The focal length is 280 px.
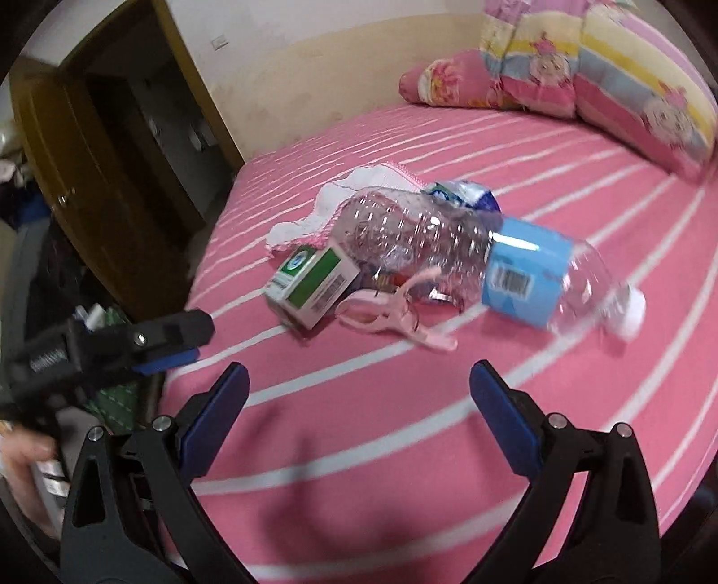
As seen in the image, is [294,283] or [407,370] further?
[294,283]

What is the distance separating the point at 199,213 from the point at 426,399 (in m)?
3.021

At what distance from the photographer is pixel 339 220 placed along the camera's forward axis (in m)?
0.207

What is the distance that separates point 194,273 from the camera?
1.782m

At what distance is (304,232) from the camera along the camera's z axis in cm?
31.9

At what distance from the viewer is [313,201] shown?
1.451ft

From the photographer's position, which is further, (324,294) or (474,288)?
(324,294)

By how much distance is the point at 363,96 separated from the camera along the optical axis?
1.367 metres

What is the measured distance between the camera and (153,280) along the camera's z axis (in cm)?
123.4

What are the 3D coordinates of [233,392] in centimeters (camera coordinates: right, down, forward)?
(-5.0, 4.2, 9.6)

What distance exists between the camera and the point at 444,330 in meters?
0.185

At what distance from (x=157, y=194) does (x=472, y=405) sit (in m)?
2.998

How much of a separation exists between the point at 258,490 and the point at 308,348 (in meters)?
0.118

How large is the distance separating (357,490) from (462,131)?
641 mm

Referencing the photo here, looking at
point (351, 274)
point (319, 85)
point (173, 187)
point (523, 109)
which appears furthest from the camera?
point (173, 187)

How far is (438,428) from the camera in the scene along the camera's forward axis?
5.36 inches

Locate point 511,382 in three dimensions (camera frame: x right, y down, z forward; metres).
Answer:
(0.090, 0.056, 0.138)
